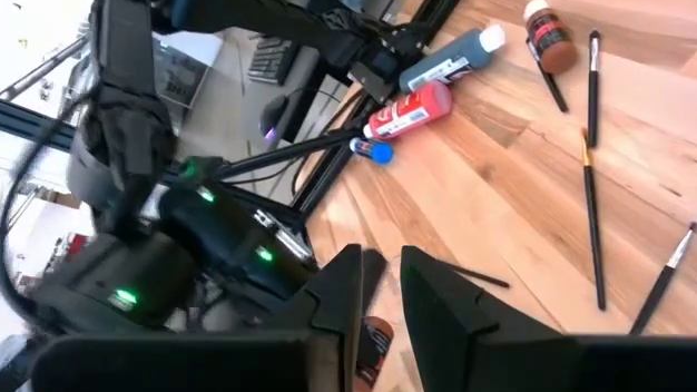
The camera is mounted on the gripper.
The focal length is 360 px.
Compute the depth of pixel 653,156 in camera coordinates. ~302 mm
So how much further back is pixel 464,137 than pixel 592,313, then? ~186 mm
Pixel 109,136 vs pixel 573,368: how much deeper into the scene is the first? ~208 mm
How far does the camera sit from pixel 312,221? ~753 mm
What's the camera depth reading for pixel 232,193? ~690 mm
Not the pixel distance, the real one: how far is pixel 232,193 from pixel 653,156? ~617 mm
Taking depth into account, what's the distance between pixel 312,221 and pixel 592,313? ~535 mm
